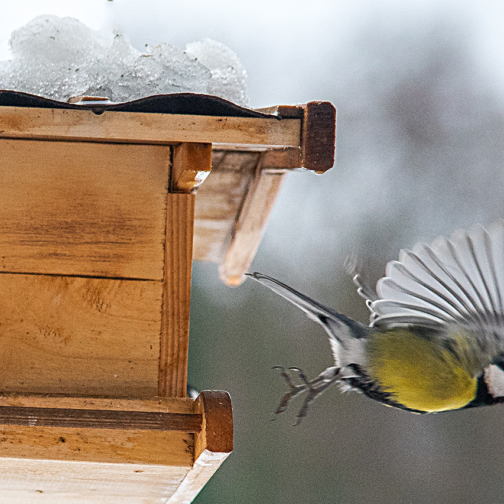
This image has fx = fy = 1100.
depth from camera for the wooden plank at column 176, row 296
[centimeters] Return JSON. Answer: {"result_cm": 49.0}
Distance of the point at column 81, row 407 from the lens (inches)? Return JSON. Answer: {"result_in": 18.2}
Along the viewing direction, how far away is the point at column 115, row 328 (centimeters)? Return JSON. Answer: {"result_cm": 48.9}
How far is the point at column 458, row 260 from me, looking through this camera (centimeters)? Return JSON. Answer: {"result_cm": 52.5}
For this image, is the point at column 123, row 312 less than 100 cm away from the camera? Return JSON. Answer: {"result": true}
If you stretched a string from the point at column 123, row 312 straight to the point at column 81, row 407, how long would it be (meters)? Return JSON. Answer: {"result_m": 0.049}
